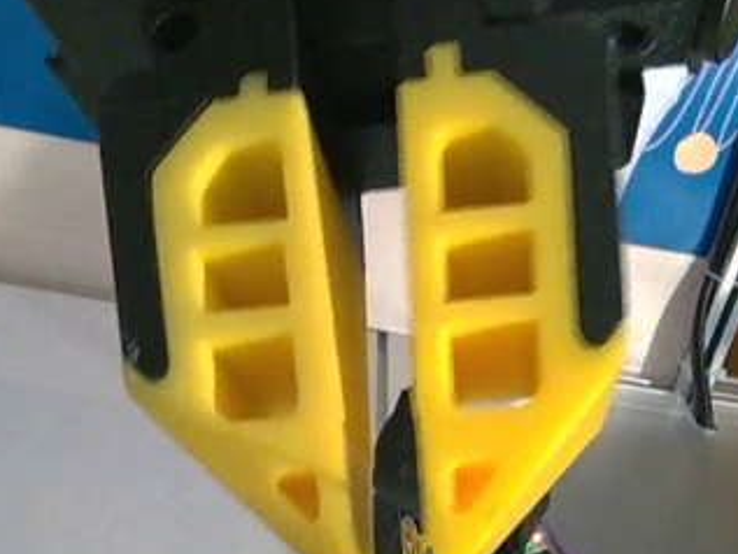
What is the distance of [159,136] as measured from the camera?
0.11 metres

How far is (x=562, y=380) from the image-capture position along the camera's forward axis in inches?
4.15

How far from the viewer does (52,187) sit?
766 mm

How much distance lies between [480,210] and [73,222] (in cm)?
72.1

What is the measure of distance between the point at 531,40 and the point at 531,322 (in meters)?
0.03

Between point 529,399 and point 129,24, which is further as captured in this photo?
point 129,24

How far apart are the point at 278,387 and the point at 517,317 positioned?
0.106 ft

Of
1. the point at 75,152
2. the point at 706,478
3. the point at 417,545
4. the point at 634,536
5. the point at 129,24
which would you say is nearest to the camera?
the point at 417,545

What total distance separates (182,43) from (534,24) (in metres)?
0.05

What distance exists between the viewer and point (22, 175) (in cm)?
76.1

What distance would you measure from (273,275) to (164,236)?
0.046 ft

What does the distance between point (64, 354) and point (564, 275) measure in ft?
2.11

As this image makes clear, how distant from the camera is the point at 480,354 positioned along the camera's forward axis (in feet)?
0.36

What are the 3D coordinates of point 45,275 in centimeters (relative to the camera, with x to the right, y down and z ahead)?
(-27.9, -0.1, 80.0)

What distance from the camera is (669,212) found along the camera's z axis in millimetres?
765

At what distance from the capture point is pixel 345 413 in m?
0.11

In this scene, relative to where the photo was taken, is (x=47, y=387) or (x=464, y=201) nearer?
(x=464, y=201)

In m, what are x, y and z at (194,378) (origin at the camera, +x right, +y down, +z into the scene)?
(-0.021, 0.012, 0.111)

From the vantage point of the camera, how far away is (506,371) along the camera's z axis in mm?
111

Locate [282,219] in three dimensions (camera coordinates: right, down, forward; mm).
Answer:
(-10, -7, 112)

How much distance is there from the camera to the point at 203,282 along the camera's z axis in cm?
11.3

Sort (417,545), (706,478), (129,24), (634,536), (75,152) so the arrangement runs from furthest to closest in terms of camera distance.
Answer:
(75,152) > (706,478) > (634,536) > (129,24) > (417,545)

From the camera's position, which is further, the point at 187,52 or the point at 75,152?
the point at 75,152
